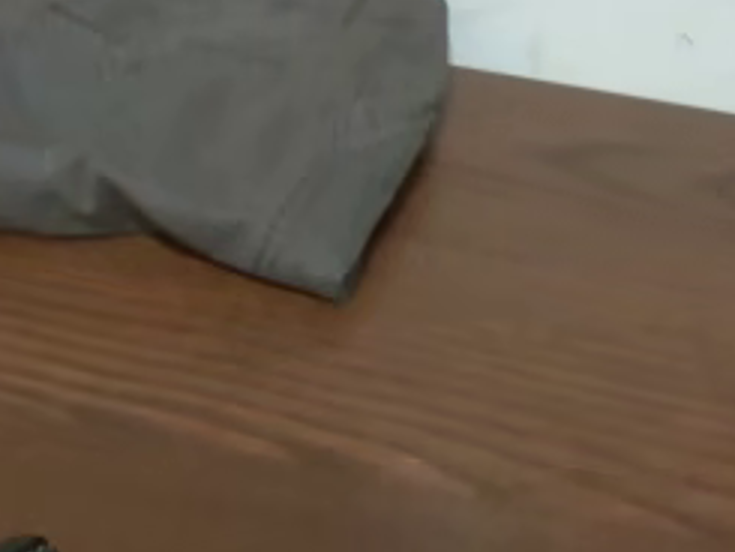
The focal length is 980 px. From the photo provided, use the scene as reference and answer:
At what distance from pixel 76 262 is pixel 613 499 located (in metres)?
0.238

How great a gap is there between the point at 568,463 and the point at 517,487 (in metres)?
0.022

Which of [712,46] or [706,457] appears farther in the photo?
[712,46]

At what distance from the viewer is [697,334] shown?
1.303 ft

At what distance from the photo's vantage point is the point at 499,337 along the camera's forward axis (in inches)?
15.48

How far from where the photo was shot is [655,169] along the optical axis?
1.697 ft

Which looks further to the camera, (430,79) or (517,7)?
(517,7)

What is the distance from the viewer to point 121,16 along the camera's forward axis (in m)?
0.553

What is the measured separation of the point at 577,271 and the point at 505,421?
0.351ft

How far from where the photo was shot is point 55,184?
434 mm

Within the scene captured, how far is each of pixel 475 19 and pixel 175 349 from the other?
0.313 meters

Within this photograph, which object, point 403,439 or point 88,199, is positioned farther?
point 88,199

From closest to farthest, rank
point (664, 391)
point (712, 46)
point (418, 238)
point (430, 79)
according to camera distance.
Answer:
point (664, 391), point (418, 238), point (430, 79), point (712, 46)

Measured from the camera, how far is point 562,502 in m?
0.321

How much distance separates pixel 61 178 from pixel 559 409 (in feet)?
0.759

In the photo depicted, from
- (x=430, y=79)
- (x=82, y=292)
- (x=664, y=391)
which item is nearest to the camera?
(x=664, y=391)

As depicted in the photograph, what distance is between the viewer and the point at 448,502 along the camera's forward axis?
321mm

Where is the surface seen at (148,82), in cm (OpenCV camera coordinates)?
(-10.5, -9.6, 50.1)

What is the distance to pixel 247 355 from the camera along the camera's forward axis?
0.379 m

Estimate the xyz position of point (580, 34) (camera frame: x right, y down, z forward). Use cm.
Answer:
(13.1, -14.8, 57.9)

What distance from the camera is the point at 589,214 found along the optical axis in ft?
1.558

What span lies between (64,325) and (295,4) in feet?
0.837

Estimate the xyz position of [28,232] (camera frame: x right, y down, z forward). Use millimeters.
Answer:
(-140, -19, 438)
